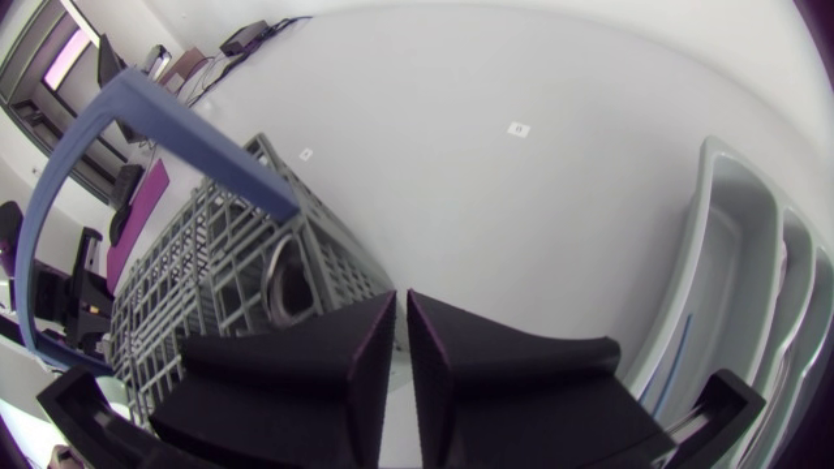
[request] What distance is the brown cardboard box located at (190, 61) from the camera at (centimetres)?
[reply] 145.7 cm
